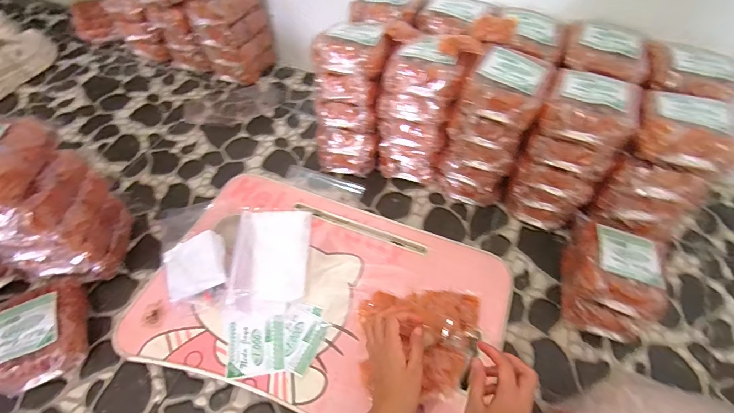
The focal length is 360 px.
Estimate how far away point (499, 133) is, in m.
0.63
